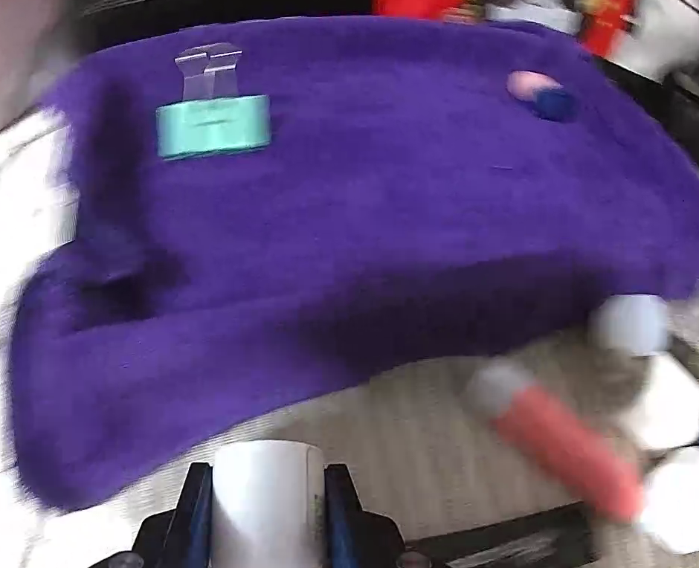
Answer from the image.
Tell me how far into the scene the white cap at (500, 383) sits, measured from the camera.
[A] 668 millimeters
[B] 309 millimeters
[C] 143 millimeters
C

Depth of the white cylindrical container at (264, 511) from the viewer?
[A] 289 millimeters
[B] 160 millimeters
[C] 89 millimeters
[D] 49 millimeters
C

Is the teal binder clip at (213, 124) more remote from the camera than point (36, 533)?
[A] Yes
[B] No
A

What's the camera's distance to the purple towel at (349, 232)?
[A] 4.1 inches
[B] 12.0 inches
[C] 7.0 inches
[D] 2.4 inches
C

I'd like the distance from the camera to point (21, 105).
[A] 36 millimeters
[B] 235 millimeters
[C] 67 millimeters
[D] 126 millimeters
B

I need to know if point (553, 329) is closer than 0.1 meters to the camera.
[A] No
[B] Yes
A

